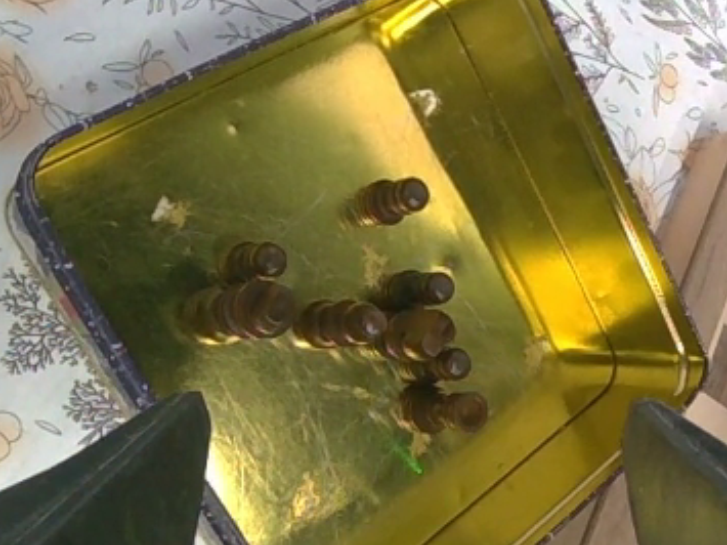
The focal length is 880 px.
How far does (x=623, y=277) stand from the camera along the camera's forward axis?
306mm

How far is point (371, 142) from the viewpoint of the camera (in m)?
0.305

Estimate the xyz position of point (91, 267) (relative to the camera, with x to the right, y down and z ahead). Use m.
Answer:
(-0.079, -0.001, 0.263)

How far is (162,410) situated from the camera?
0.135 meters

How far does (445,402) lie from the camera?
0.287 meters

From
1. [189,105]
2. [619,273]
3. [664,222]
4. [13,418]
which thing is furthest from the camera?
[664,222]

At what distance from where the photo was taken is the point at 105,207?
0.266m

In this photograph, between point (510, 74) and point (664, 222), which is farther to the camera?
point (664, 222)

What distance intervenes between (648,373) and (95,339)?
0.196m

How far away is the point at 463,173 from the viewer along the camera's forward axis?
1.047 feet

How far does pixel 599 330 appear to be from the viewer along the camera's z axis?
325 millimetres

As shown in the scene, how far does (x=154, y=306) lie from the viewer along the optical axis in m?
0.270

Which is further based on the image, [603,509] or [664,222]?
[664,222]

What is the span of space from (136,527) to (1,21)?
0.644ft

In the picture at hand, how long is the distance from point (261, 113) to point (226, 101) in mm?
12

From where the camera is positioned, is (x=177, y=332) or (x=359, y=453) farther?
(x=359, y=453)

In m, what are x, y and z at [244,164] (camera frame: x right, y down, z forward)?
(-0.037, -0.034, 0.285)

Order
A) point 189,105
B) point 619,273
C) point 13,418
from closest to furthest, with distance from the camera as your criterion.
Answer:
point 13,418, point 189,105, point 619,273

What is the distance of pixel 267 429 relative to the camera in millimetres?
281

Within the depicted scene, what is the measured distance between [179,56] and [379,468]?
5.85 inches

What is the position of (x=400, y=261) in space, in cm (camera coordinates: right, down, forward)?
(1.3, -0.4, 30.7)

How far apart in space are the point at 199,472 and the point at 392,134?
187 mm

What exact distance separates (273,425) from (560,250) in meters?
0.121
